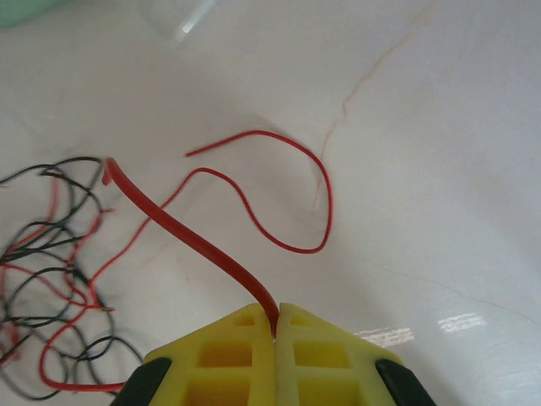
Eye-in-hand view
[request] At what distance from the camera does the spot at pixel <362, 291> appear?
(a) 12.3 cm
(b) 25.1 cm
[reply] b
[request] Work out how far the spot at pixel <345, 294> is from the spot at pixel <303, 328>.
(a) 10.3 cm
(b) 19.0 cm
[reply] b
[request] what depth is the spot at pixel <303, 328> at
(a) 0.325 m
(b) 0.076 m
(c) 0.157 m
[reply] b
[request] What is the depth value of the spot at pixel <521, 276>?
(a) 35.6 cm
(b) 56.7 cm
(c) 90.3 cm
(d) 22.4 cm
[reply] d
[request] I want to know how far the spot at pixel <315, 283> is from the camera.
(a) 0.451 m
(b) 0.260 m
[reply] b
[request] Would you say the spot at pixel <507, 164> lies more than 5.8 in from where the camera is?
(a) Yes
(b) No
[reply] a
